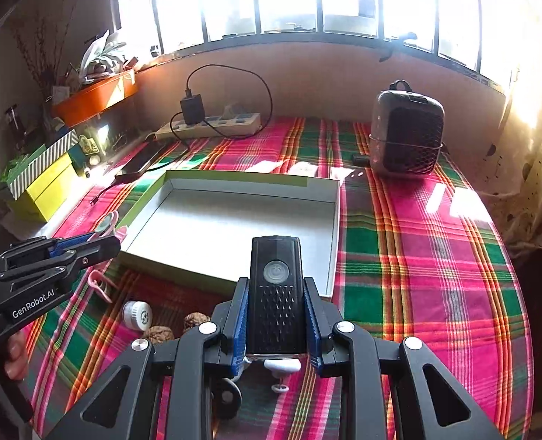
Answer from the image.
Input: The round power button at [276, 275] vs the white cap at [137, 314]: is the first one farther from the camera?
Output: no
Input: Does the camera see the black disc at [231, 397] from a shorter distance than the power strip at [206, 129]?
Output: yes
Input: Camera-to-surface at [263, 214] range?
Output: In camera coordinates, the surface at [263, 214] has a depth of 268 mm.
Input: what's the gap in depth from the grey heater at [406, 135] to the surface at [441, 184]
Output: The distance from the camera to the surface at [441, 184] minus the distance to the grey heater at [406, 135] comes out to 45 mm.
